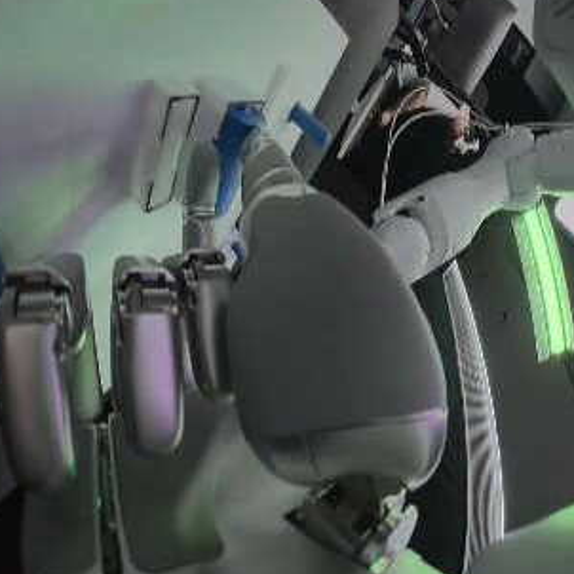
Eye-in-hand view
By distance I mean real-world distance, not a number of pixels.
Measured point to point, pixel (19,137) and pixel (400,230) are 383 millimetres apart.
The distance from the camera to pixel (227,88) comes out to 126 millimetres.
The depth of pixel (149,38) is 65 millimetres.
